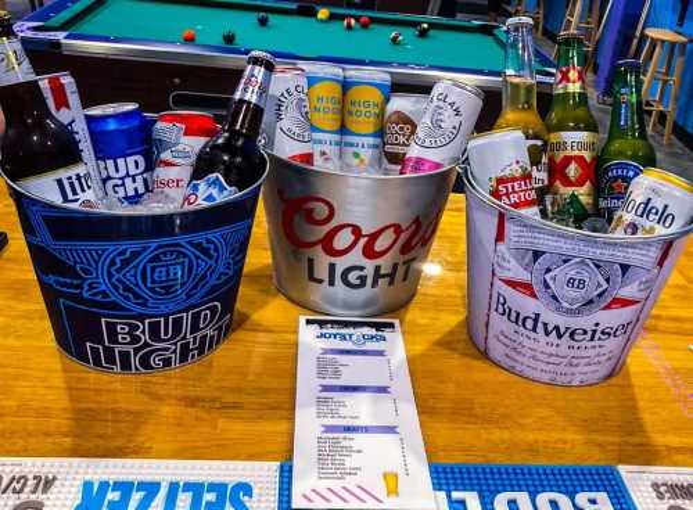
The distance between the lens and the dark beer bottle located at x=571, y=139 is 34.7 inches.
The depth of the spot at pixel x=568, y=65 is 36.5 inches.
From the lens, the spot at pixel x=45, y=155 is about 32.4 inches away.
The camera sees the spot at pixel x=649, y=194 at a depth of 31.4 inches.
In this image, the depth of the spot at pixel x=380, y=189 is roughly 33.2 inches.
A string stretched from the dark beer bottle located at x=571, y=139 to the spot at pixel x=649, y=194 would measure 4.4 inches.
